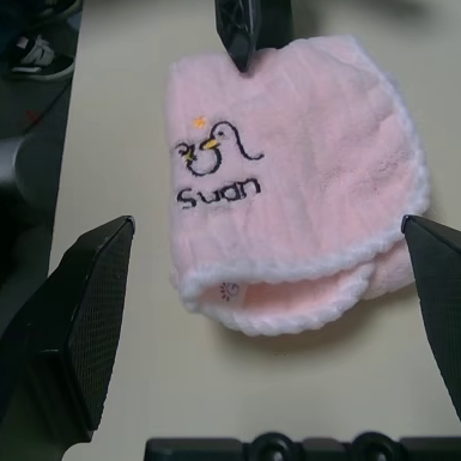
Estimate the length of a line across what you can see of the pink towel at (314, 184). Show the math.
Real size: about 12.8 cm
Opposite edges: (173, 191), (427, 180)
Apparent size = sqrt((427 - 173)^2 + (191 - 180)^2) = 254 px
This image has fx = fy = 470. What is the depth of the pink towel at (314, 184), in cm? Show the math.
Depth = focal length * real size / apparent size = 470 * 12.8 / 254 = 23.7 cm
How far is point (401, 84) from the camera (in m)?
0.292
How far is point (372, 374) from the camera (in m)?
0.221
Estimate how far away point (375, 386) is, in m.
0.218
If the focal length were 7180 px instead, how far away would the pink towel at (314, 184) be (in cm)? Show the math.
Depth = focal length * real size / apparent size = 7180 * 12.8 / 254 = 361.8 cm
